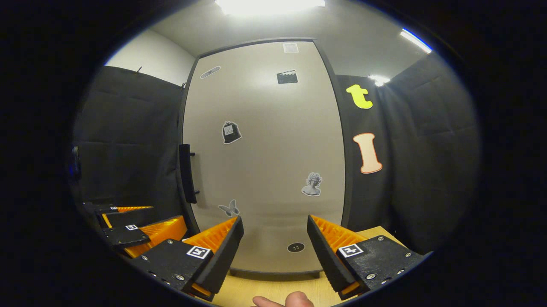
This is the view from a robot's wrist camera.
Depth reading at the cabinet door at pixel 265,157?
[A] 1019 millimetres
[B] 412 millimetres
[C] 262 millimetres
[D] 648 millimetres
C

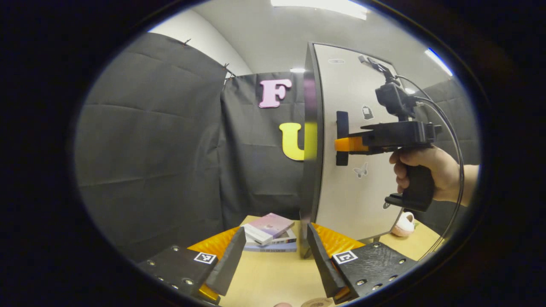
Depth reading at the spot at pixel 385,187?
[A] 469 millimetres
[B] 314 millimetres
B

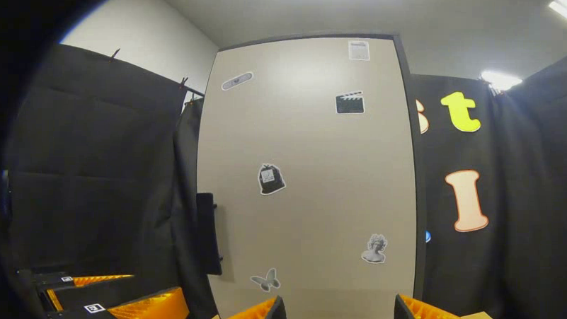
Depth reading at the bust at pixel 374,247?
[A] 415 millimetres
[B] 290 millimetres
B

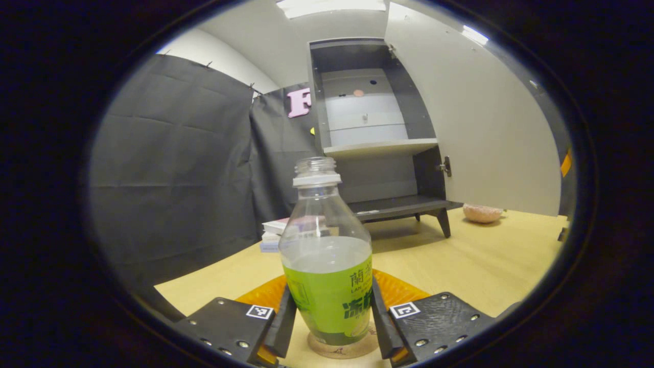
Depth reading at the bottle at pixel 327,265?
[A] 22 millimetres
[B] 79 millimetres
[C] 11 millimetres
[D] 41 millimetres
B

